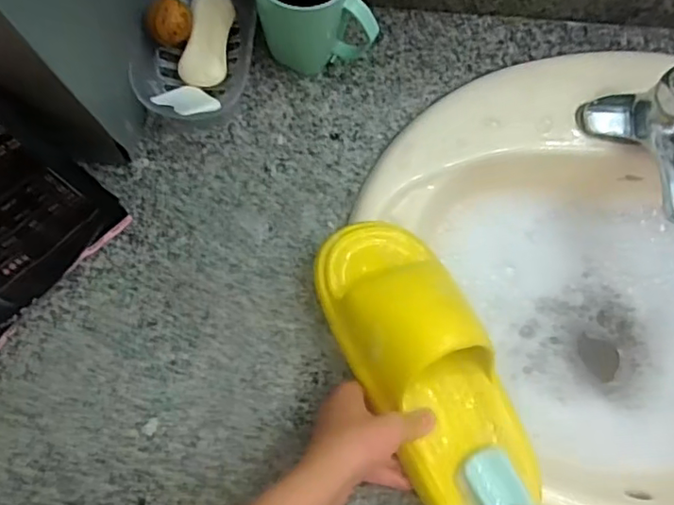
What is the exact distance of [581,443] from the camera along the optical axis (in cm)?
55.8

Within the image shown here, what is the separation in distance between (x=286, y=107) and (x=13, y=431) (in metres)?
0.379

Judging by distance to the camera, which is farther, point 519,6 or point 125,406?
point 519,6

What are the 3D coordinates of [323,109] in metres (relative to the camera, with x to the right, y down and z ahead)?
(-0.013, -0.136, 0.565)

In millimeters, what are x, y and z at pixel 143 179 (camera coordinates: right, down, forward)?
(-179, -67, 542)

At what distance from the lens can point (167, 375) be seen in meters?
0.504

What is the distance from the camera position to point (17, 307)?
0.488 m

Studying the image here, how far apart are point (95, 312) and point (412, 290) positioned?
0.926 ft

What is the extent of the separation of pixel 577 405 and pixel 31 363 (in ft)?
1.676

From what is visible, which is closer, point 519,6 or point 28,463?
point 28,463

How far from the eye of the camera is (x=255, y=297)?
52.3 centimetres

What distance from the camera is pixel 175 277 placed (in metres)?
0.525

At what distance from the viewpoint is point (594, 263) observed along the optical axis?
23.45 inches

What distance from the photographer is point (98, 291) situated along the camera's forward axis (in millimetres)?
518

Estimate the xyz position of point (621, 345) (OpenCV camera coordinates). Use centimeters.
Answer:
(28.5, 9.4, 58.6)

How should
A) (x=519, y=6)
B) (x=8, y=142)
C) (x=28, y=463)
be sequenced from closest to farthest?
1. (x=8, y=142)
2. (x=28, y=463)
3. (x=519, y=6)

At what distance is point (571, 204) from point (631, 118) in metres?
0.095

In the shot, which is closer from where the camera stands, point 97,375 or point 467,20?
point 97,375

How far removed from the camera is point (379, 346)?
430mm

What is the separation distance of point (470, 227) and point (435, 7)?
22.1 centimetres

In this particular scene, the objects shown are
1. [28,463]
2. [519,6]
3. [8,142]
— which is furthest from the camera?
[519,6]

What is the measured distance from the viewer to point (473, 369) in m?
0.477

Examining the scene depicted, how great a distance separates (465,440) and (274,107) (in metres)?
0.347
